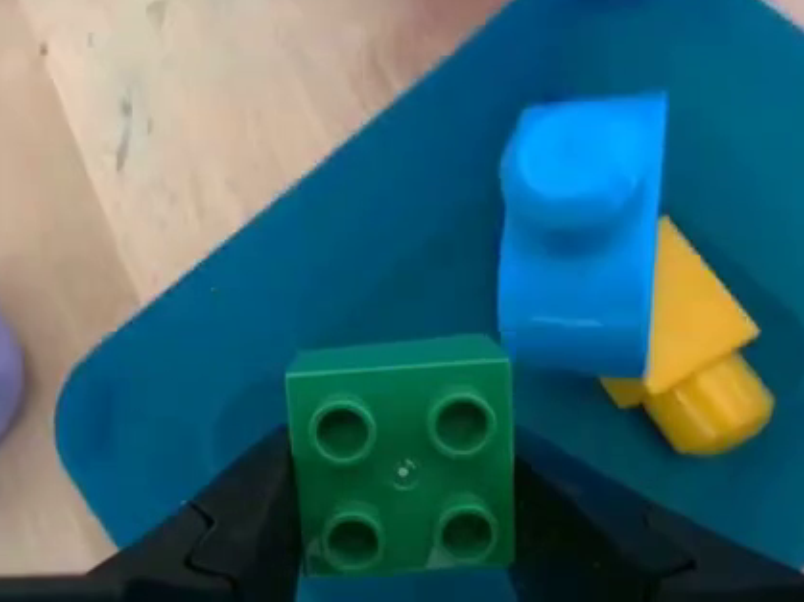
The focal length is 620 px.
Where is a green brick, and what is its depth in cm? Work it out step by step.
Location: (402, 432)
Edge pixels: (395, 344), (413, 570)
Size in the image = √((413 − 395)² + (570 − 344)²) = 227 px
Physical size ≈ 3.4 cm
Distance from the camera = focal length × physical size / size in the image = 620 × 3.4 / 227 = 9.3 cm
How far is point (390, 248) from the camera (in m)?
0.184
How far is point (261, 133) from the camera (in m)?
0.225
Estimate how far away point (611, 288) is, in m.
0.127
